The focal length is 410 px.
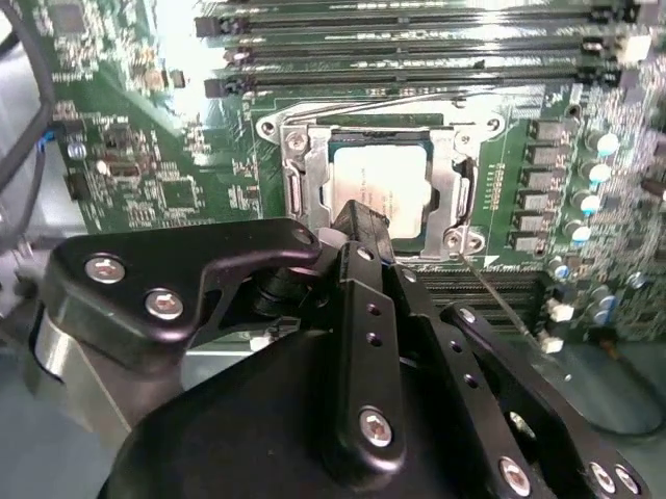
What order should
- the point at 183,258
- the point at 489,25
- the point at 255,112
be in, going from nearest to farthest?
1. the point at 183,258
2. the point at 489,25
3. the point at 255,112

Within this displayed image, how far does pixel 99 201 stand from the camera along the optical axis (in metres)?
0.197

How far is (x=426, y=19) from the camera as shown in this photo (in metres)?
0.153

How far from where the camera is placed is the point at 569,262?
0.199m

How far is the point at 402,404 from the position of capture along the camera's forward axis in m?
0.072

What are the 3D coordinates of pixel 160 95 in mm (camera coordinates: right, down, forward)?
(-72, -64, 172)

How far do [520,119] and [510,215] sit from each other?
0.044 m

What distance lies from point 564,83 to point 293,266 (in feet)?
0.443

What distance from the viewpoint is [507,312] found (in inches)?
8.30

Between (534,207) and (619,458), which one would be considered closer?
(619,458)

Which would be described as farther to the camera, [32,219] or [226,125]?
[32,219]

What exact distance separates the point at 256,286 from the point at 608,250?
17.7cm

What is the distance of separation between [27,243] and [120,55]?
0.125 meters

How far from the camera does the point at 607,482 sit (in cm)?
8.0

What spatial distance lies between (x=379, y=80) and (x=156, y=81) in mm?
91

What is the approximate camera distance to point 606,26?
0.478 feet

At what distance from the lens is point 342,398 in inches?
2.63

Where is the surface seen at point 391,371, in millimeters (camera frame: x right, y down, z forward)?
(12, 24, 79)

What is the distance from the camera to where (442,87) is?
16.4 centimetres

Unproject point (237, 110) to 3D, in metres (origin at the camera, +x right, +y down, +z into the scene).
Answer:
(-0.040, -0.057, 0.174)

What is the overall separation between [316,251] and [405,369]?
0.040 metres

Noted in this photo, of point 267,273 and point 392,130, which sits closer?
point 267,273

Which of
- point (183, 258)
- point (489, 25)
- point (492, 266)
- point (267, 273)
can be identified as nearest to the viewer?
point (183, 258)
